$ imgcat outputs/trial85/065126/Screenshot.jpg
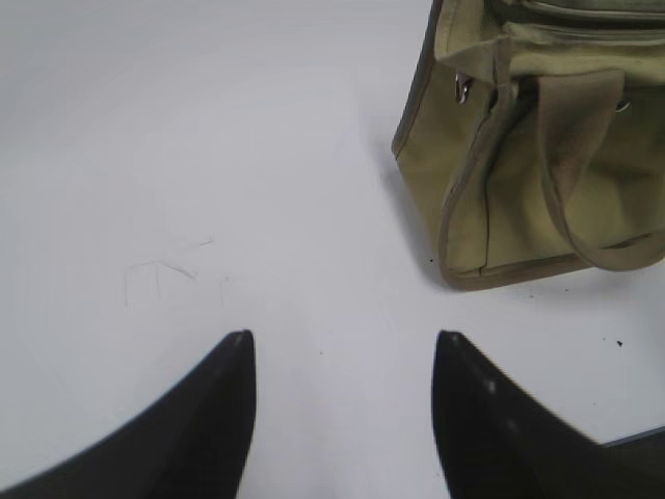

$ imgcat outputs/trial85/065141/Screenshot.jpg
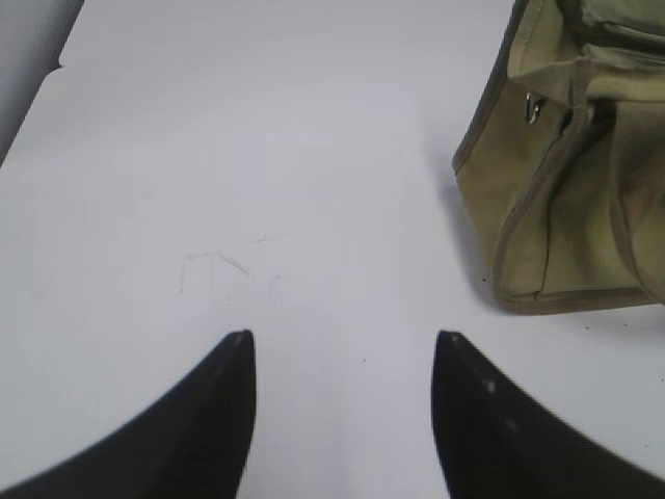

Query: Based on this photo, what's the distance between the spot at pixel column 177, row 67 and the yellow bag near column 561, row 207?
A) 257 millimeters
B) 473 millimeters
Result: B) 473 millimeters
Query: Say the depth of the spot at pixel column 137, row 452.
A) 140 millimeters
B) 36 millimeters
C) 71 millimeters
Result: C) 71 millimeters
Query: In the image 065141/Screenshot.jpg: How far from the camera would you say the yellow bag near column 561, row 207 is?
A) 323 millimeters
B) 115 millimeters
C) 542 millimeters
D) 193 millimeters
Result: A) 323 millimeters
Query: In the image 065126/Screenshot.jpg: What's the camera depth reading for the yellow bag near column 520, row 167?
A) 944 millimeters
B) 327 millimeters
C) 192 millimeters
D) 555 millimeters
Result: B) 327 millimeters
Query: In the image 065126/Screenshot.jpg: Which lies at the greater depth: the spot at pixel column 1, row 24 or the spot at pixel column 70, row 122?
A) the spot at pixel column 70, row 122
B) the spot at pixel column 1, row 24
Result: B) the spot at pixel column 1, row 24
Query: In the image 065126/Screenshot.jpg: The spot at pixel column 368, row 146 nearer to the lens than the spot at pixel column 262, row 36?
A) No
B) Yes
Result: B) Yes
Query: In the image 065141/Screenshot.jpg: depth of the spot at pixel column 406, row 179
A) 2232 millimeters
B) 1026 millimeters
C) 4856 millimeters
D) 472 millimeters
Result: D) 472 millimeters
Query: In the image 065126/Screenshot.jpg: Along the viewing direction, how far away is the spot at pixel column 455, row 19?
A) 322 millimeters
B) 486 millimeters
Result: A) 322 millimeters
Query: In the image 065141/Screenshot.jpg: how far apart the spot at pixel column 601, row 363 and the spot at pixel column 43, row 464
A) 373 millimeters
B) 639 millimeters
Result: A) 373 millimeters
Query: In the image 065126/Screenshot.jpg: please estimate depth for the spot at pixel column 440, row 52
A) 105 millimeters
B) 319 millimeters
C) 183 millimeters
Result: B) 319 millimeters
